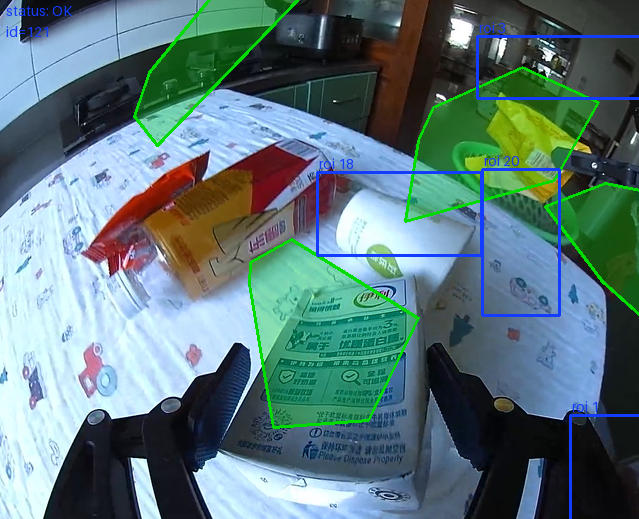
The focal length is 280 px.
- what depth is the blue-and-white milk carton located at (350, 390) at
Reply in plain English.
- The blue-and-white milk carton located at (350, 390) sits 8.8 cm from the camera.
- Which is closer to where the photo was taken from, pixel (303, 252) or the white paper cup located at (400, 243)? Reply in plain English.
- Between pixel (303, 252) and the white paper cup located at (400, 243), the lens is nearest to the white paper cup located at (400, 243).
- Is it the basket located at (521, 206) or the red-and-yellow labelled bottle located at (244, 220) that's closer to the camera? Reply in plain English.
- Comparing the basket located at (521, 206) and the red-and-yellow labelled bottle located at (244, 220), the smaller distance from the camera belongs to the red-and-yellow labelled bottle.
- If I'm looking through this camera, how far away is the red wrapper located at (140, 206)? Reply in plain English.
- From the lens, the red wrapper located at (140, 206) is about 15.5 cm away.
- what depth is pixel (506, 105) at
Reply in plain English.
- As far as I can tell, pixel (506, 105) is 16.1 cm from the camera.
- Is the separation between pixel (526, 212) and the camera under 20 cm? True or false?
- false
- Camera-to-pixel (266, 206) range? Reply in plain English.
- The scene depth at pixel (266, 206) is 17.7 cm.
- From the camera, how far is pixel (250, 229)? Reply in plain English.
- Along the camera's viewing axis, pixel (250, 229) is 17.3 cm out.
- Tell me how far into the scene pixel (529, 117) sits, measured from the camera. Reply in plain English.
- Pixel (529, 117) appears at a camera distance of 15.9 cm.
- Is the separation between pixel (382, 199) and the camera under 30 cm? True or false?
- true
